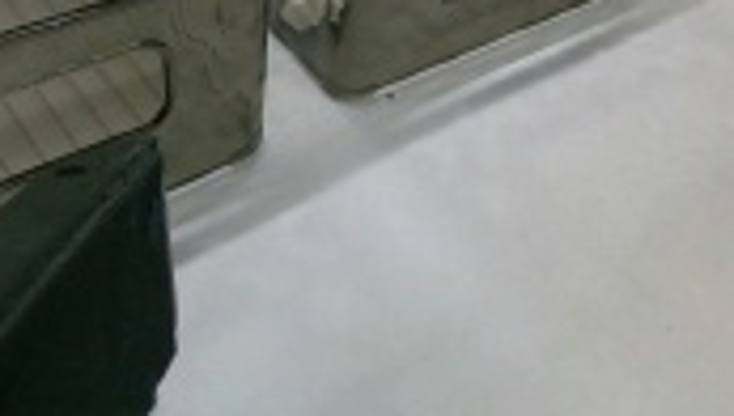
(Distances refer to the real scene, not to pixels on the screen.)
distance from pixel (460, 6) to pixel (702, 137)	97 millimeters.
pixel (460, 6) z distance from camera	302 millimeters.
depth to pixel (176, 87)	244 millimeters.
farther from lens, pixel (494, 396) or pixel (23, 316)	Pixel (494, 396).
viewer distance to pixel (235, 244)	268 millimeters.
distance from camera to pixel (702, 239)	285 millimeters.
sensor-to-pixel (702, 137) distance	314 millimeters.
